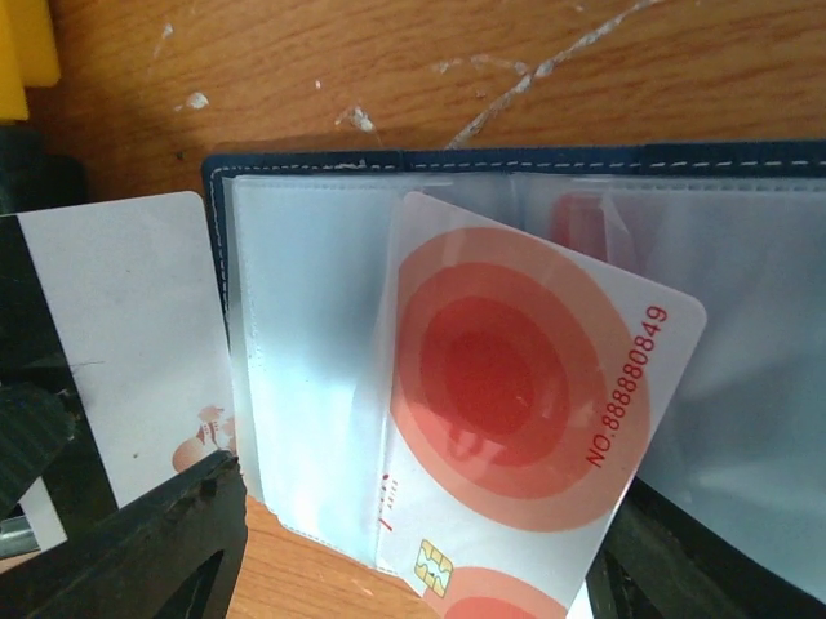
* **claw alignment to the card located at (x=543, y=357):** 2.0 centimetres to the right, 2.8 centimetres up
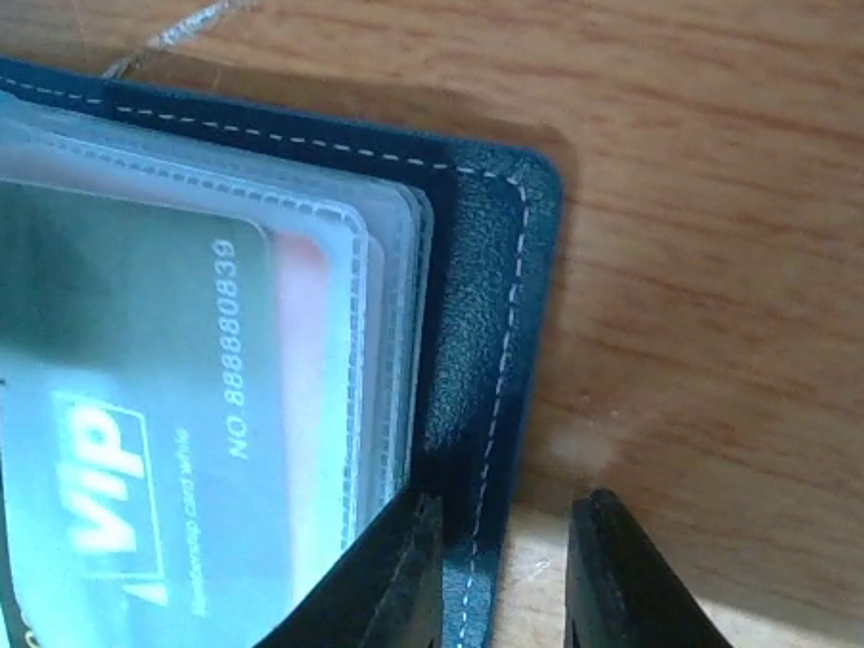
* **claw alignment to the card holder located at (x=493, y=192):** 0.3 centimetres to the left, 4.1 centimetres up
